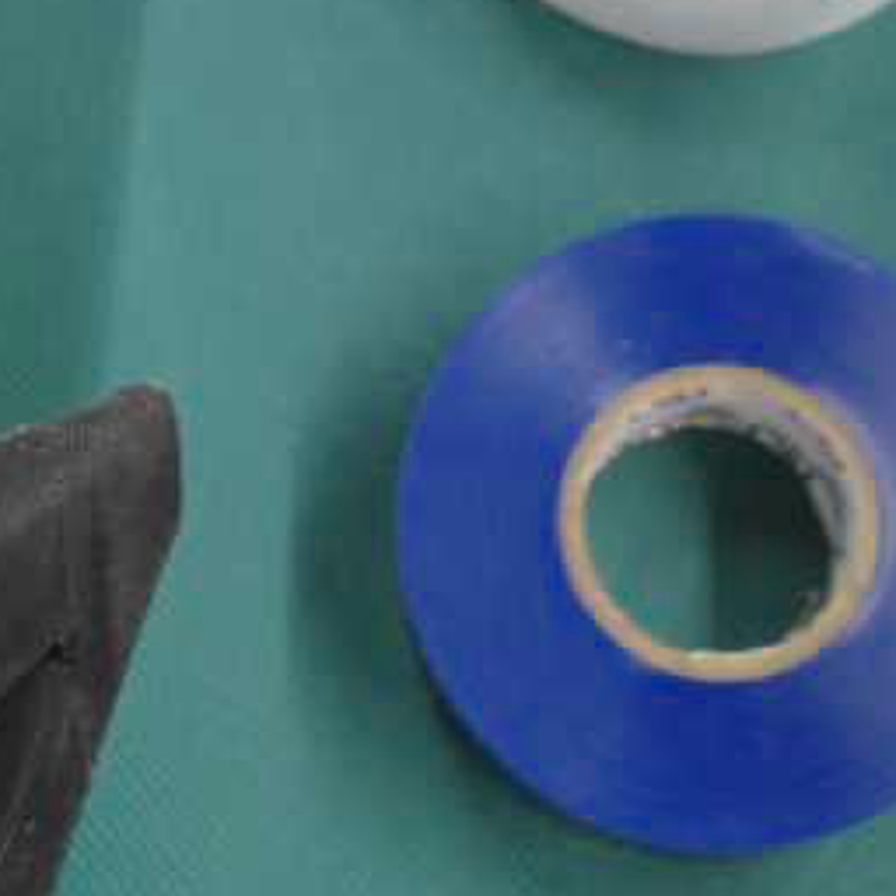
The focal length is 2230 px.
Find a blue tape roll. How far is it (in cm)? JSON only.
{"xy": [673, 323], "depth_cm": 26.3}
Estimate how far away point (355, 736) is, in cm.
26.5
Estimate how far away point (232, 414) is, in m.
0.28
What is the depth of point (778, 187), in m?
0.29
